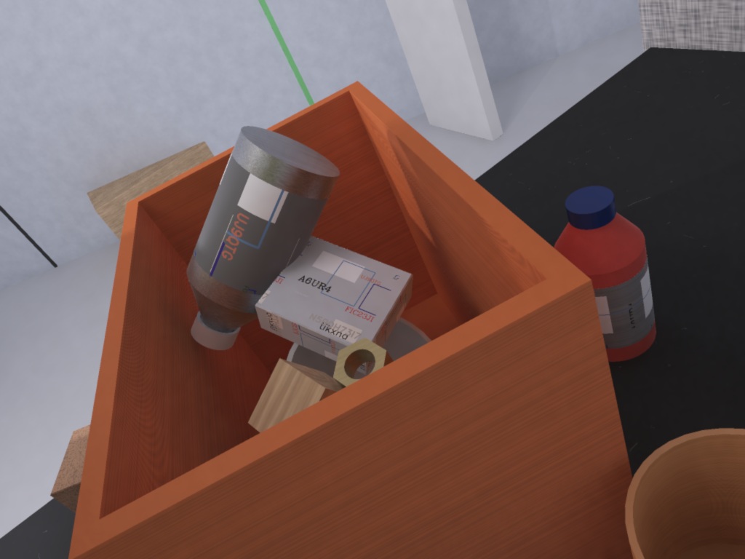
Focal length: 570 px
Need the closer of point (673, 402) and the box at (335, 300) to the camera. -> the box at (335, 300)
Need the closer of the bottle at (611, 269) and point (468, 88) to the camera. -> the bottle at (611, 269)
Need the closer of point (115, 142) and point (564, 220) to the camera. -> point (564, 220)
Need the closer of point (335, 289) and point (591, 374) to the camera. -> point (591, 374)
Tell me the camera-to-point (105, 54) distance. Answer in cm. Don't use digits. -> two hundred sixty-six centimetres
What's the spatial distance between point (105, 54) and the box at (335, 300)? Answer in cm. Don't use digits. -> two hundred eighty-five centimetres
